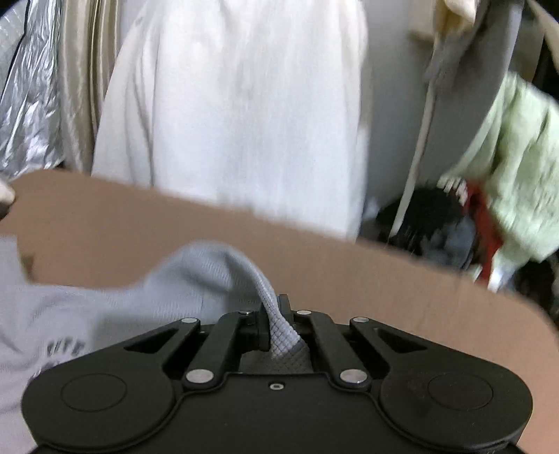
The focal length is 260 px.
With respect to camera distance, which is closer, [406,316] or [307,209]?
[406,316]

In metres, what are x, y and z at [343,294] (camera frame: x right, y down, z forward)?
(0.075, 0.061, 0.276)

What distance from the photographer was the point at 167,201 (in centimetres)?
40.7

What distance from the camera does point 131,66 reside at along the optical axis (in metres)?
0.55

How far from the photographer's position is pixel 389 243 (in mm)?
687

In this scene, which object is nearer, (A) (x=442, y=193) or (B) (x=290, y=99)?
(B) (x=290, y=99)

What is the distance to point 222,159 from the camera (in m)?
0.54

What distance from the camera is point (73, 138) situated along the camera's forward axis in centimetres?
80.8

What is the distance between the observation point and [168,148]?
0.51m

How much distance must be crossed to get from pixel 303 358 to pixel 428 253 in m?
0.63

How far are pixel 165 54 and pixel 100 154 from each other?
1.412ft

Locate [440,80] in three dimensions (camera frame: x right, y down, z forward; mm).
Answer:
(359, -349, 398)

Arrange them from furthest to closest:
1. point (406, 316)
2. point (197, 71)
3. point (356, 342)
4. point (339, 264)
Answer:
point (197, 71) > point (339, 264) > point (406, 316) > point (356, 342)

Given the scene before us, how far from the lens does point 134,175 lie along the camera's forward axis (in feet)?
2.22

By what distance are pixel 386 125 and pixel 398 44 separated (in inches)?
9.01

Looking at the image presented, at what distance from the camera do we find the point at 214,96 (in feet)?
1.61

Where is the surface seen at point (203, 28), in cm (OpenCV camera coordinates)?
(-16.6, -48.5, 42.9)

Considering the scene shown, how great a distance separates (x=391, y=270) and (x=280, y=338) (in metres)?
0.27

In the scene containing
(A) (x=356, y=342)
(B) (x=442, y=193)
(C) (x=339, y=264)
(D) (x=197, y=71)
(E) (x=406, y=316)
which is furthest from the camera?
(B) (x=442, y=193)

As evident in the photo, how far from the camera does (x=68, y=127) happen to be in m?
0.77

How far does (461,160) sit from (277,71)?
0.48 metres

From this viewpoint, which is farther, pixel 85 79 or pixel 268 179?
pixel 85 79

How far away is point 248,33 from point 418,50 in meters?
0.42
